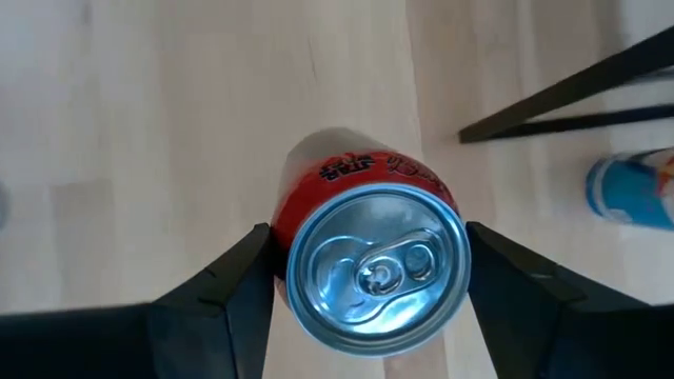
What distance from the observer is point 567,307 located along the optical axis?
6.0 cm

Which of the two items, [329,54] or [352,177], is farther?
[329,54]

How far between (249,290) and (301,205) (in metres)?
0.035

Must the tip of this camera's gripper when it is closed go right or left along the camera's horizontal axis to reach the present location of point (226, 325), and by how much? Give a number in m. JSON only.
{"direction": "left", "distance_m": 0.031}

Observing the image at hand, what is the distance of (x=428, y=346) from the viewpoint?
0.257 meters

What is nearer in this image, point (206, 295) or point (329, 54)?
point (206, 295)

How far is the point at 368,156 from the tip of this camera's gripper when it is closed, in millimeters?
29

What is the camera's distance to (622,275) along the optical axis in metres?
0.258

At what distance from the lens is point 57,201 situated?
25.7 cm

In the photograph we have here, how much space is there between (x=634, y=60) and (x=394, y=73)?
0.549ft

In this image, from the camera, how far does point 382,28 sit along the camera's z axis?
25.8 cm

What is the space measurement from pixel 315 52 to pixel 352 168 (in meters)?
0.181

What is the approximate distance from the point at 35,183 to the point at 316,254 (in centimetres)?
27.3

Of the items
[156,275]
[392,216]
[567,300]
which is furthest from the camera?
[156,275]

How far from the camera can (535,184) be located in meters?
0.259

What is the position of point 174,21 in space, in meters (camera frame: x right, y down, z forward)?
(-0.123, -0.127, 0.258)

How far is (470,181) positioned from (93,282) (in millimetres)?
295

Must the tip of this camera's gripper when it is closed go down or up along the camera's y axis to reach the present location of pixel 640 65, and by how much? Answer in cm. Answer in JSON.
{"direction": "up", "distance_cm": 5.6}

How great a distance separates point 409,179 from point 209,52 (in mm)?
220

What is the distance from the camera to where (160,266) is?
0.844ft

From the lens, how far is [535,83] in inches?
10.21

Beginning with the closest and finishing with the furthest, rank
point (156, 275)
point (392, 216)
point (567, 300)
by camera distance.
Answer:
point (567, 300) → point (392, 216) → point (156, 275)

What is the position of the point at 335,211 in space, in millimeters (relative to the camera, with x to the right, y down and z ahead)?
(0, 6, 100)

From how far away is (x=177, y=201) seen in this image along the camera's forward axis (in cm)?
25.7

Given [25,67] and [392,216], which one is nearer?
[392,216]

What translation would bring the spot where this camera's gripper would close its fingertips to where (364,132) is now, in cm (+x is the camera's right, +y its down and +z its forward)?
(1.1, -6.1, 14.9)

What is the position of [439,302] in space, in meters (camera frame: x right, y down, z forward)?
(0.032, 0.035, 0.104)
